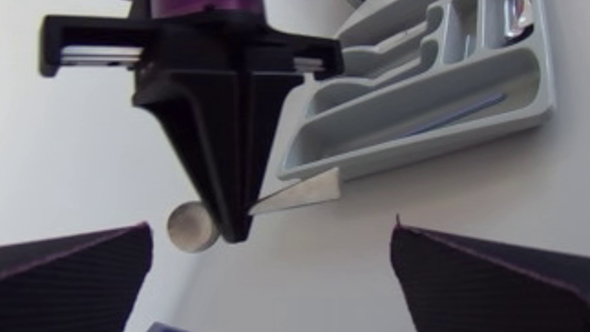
In this image, the surface at (218, 283) is behind the surface at (450, 117) by roughly 214 millimeters.
The distance separating the surface at (450, 117) and the surface at (194, 46) is roughly 329 millimeters.
Looking at the surface at (95, 33) and the surface at (139, 254), the one further back is the surface at (95, 33).
Measured from the camera, the surface at (194, 46) is 158 millimeters away.
From the viewpoint of this photo, the surface at (364, 41) is 636 millimeters away.
The range from the camera to the surface at (393, 183) is 437 millimeters.
Straight-line distance, the surface at (364, 41) to the surface at (95, 33): 549 millimeters.
